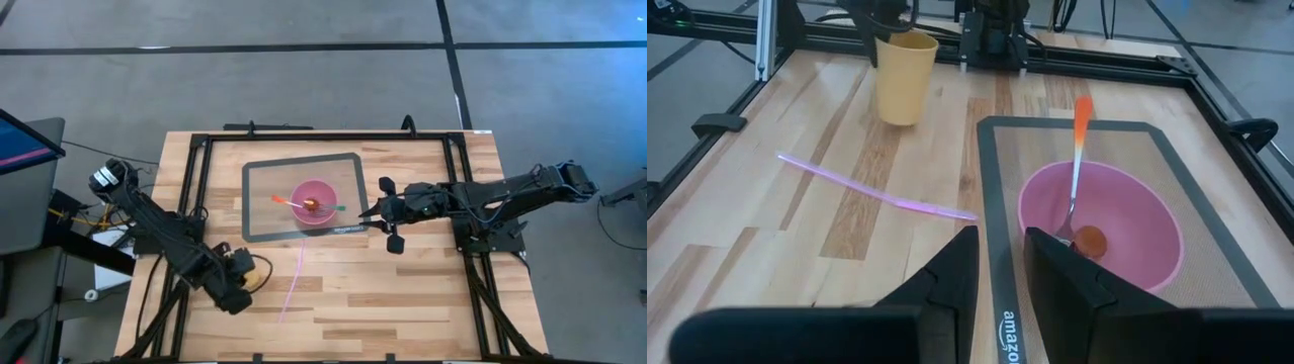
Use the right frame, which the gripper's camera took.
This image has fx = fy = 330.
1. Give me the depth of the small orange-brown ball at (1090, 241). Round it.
35 cm
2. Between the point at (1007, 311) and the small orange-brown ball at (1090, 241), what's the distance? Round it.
12 cm
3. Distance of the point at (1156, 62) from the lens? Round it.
63 cm
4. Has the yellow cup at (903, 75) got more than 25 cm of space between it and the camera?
Yes
